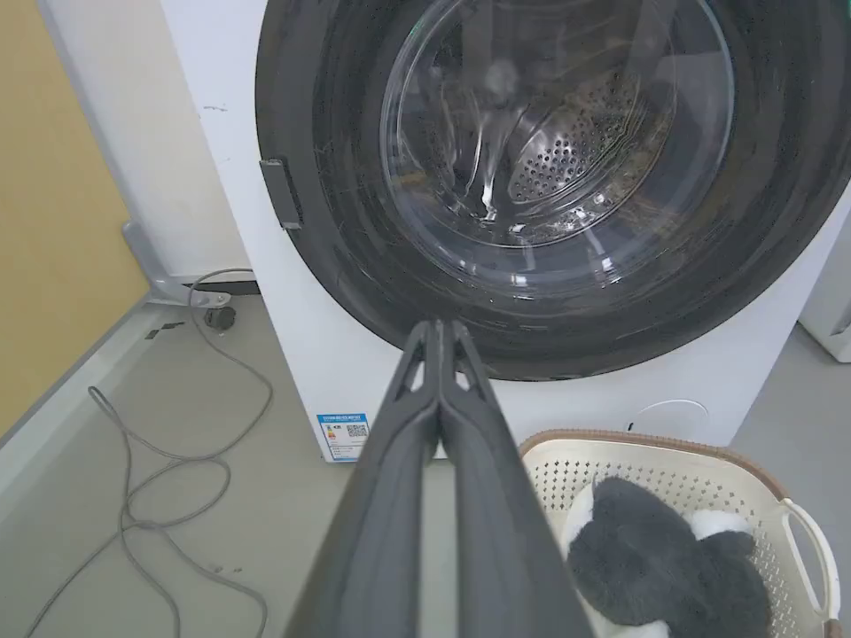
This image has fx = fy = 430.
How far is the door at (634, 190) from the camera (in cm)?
36.3
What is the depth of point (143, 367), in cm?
94.5
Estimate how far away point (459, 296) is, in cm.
46.1
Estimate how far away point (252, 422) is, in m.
0.788
